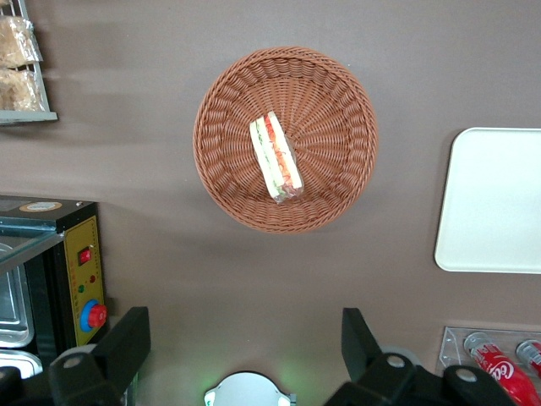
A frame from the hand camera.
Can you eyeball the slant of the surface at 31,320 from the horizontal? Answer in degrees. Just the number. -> 20
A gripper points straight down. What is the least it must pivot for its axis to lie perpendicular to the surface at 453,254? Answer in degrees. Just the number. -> 0
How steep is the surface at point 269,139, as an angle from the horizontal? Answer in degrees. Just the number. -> 45
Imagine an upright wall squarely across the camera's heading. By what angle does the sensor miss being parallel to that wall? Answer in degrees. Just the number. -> 75
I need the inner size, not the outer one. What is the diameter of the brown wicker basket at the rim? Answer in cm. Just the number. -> 27.5
